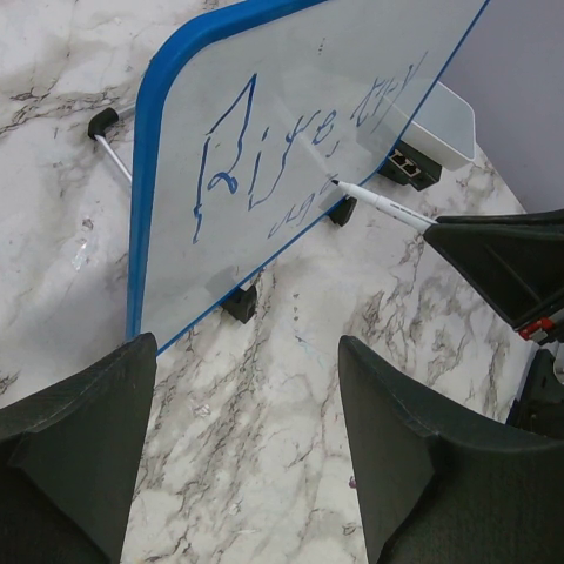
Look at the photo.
Relative to the white marker at pixel (x=408, y=216), which way, left or right in the camera view, is the gripper's sideways misalignment? Answer: left
On which side should I place a label so it stays clear of the white marker at pixel (x=408, y=216), left or right? Answer: left
